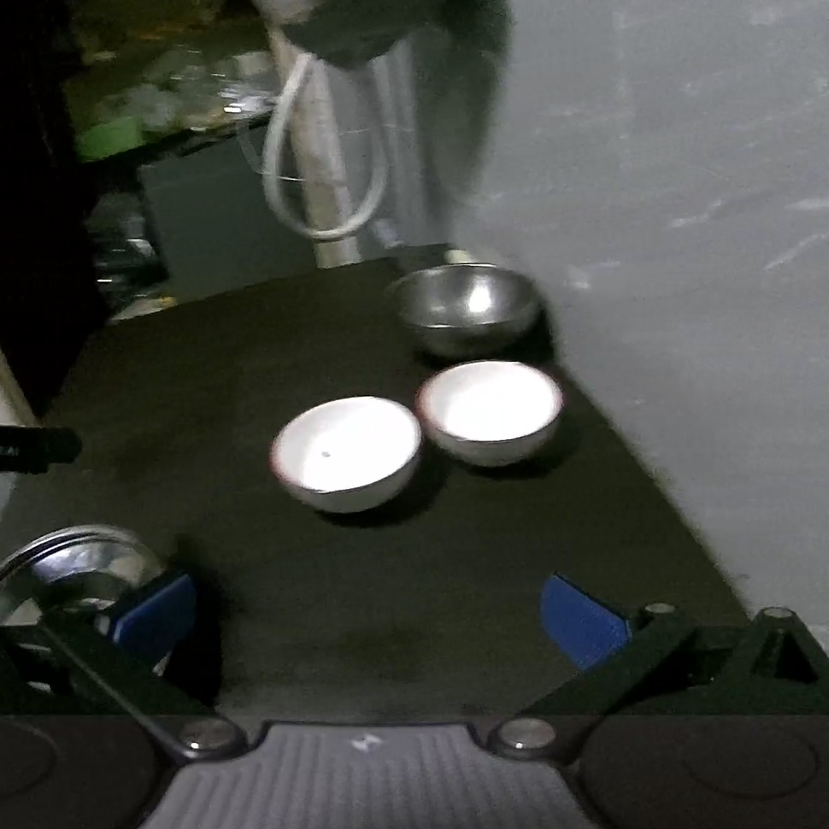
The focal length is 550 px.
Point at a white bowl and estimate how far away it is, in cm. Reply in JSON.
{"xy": [346, 455], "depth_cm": 35.4}
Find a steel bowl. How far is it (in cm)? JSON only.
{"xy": [473, 297], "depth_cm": 47.0}
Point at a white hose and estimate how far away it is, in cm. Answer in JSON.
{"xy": [277, 131], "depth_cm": 64.3}
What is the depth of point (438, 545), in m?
0.31
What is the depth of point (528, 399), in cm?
35.4
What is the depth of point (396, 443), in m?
0.34
